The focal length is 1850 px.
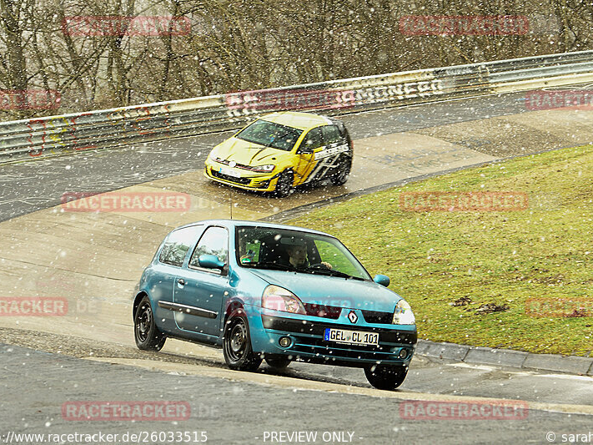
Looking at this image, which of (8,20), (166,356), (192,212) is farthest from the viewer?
(8,20)

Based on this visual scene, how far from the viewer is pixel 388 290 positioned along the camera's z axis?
1789 centimetres

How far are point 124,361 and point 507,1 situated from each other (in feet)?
174

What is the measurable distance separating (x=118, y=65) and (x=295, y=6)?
21.0 ft

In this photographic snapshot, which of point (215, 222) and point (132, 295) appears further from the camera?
point (132, 295)

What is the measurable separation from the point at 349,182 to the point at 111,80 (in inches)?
837

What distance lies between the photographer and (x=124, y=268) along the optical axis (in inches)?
1198

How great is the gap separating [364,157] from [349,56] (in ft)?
65.7

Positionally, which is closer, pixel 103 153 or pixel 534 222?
pixel 534 222

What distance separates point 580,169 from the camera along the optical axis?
129ft

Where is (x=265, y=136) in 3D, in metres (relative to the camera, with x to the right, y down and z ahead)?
(-0.69, -1.91, 41.29)

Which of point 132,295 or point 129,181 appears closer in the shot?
point 132,295

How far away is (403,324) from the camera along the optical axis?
56.0 ft

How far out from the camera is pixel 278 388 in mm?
14572

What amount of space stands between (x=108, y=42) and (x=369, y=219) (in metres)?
27.4

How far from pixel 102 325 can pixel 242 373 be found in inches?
306

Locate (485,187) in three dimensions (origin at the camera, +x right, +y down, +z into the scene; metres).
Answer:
(3.89, -0.72, 38.13)

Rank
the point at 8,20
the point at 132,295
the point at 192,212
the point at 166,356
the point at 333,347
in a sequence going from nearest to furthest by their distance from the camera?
the point at 333,347 < the point at 166,356 < the point at 132,295 < the point at 192,212 < the point at 8,20

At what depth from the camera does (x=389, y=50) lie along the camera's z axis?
66605 mm

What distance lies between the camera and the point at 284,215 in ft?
122

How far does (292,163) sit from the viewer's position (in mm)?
39501

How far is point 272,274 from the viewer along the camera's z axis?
56.6 ft

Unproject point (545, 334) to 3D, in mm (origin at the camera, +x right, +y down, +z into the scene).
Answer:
(2841, 1278, 21185)
